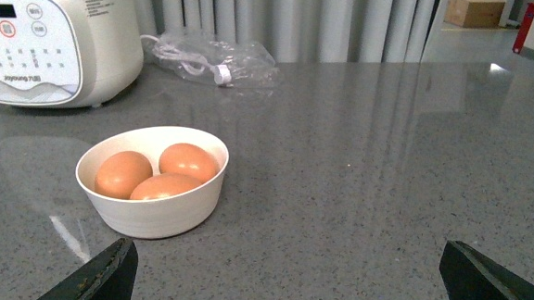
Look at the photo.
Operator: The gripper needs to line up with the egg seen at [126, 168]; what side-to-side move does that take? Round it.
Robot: Left: 4 inches
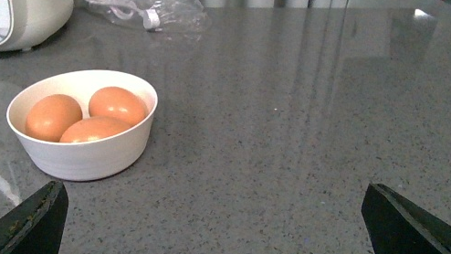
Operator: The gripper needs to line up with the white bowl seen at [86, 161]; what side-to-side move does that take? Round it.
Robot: Left: 3 inches
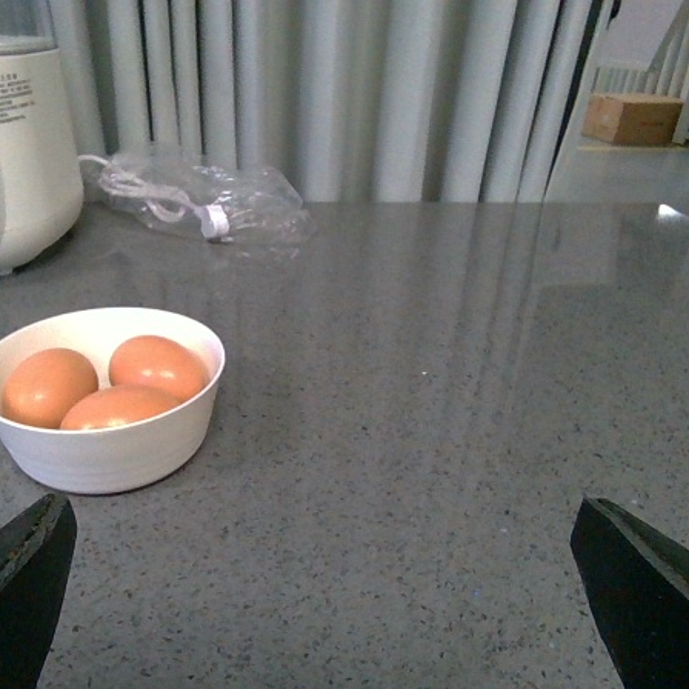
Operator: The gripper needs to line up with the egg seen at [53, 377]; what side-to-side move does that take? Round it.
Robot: Left: 4 inches
